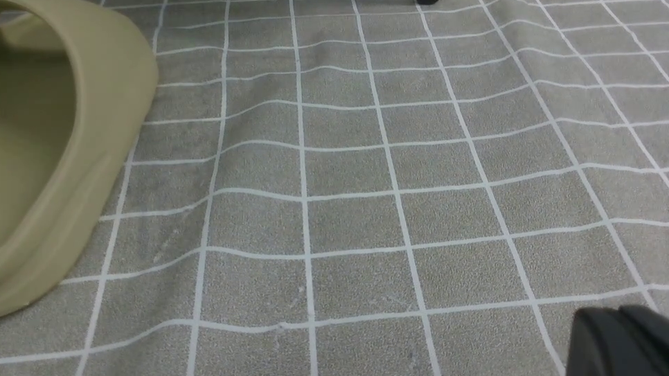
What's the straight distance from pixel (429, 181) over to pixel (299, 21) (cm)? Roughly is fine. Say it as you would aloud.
Twenty centimetres
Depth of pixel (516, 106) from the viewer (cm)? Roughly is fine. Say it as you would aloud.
Thirty-eight centimetres
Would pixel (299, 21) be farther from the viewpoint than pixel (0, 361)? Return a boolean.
True
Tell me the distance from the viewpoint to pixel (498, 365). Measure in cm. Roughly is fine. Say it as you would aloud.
Twenty-five centimetres
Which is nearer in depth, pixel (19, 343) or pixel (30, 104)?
Pixel (19, 343)
